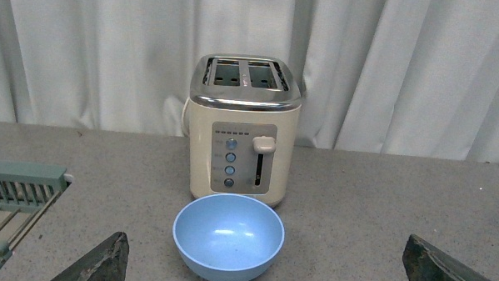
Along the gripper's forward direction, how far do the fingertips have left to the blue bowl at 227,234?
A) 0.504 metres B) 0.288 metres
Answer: B
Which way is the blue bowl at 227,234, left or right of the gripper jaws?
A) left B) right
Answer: A
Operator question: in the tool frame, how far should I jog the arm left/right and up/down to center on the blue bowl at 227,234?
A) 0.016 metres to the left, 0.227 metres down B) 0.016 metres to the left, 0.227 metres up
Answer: A
